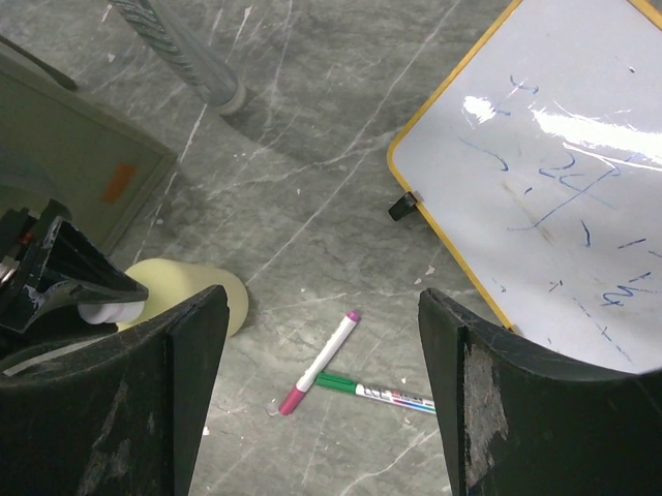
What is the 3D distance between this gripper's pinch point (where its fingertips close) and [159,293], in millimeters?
219

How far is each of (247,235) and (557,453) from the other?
414 millimetres

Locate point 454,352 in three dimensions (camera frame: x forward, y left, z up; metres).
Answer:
(0.110, -0.031, -0.029)

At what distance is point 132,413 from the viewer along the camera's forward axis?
0.248 ft

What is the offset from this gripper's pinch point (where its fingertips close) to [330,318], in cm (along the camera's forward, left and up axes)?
(26.2, 0.5, -5.8)

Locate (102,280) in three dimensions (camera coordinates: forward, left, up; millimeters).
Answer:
(258, 151, -23)

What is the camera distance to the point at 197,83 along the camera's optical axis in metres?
0.42

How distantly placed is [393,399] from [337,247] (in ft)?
0.52

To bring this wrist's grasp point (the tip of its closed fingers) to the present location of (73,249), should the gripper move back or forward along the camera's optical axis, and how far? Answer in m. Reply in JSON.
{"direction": "forward", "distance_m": 0.091}

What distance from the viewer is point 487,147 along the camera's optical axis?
1.080ft

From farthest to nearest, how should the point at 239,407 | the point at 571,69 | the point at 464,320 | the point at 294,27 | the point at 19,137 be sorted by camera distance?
the point at 294,27, the point at 239,407, the point at 19,137, the point at 571,69, the point at 464,320

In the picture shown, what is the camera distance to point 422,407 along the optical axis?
36.6 cm

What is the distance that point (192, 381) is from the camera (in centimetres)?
11.0

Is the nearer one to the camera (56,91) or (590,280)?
(590,280)

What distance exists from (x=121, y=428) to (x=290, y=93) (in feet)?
1.48

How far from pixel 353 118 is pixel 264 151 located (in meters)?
0.11

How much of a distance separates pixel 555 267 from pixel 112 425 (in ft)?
1.05

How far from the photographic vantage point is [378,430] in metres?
0.38

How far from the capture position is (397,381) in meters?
0.38

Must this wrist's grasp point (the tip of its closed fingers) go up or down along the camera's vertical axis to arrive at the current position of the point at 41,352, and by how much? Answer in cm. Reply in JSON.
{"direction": "down", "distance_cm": 5.0}

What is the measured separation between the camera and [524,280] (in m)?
0.33

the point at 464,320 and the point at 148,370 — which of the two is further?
the point at 464,320

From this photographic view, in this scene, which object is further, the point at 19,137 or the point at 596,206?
the point at 19,137

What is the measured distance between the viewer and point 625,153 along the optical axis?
0.885 ft

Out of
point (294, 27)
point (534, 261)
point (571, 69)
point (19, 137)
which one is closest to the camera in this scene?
point (571, 69)

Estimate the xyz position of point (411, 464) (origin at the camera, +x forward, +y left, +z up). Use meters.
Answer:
(0.369, -0.066, -0.201)

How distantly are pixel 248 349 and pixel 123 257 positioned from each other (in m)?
0.20
